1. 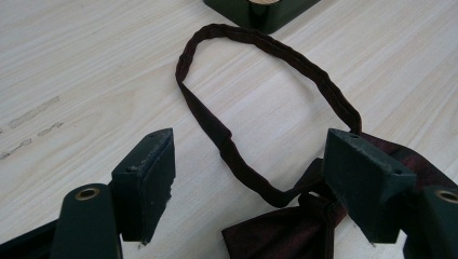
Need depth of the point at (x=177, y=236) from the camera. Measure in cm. 13.3 centimeters
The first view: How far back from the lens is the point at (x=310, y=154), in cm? 15.5 centimeters
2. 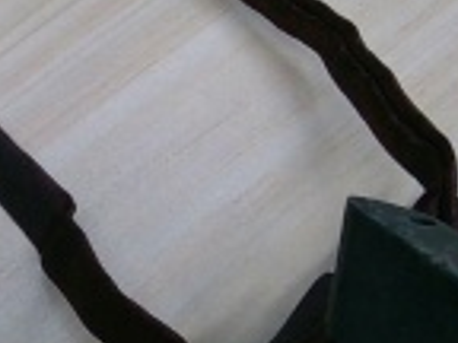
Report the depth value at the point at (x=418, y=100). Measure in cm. 19.5 centimeters
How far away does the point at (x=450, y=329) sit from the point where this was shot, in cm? 8.2 centimeters
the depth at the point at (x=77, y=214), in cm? 16.0 centimeters
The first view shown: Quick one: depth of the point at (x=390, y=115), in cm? 16.7 centimeters
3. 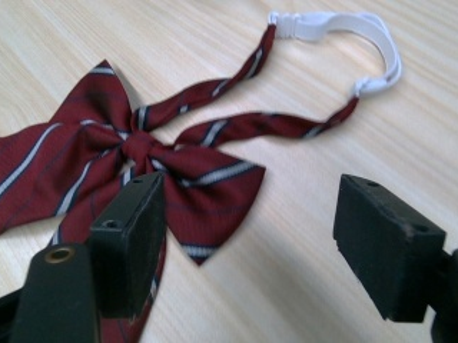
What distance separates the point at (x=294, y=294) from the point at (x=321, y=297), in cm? 1.2 centimeters
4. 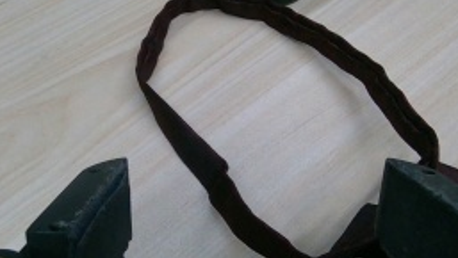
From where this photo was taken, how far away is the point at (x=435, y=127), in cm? 17.6 centimeters
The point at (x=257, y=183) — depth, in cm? 16.1 centimeters
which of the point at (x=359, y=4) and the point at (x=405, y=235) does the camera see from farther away the point at (x=359, y=4)
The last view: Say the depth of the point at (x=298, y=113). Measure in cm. 18.2 centimeters
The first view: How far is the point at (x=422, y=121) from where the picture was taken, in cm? 16.3 centimeters
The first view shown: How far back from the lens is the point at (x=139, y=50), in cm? 21.2 centimeters
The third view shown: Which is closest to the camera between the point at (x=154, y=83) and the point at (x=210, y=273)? the point at (x=210, y=273)
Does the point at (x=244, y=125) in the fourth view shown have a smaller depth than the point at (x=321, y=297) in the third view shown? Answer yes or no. no
